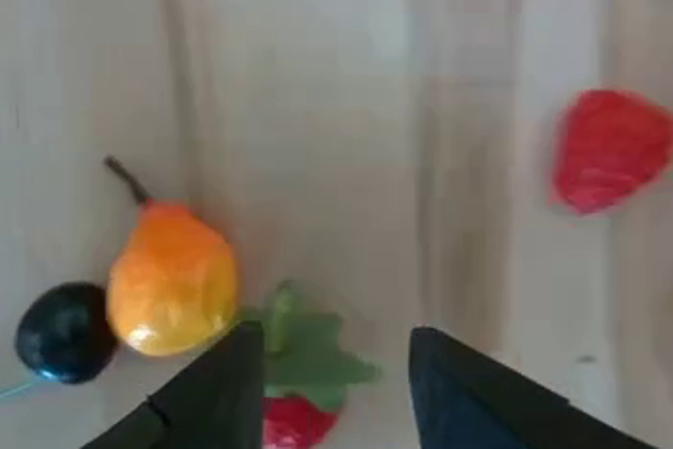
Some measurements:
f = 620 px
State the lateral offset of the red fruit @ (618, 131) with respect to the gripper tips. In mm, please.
Right by 62 mm.
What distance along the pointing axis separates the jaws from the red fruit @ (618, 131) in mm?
37 mm.
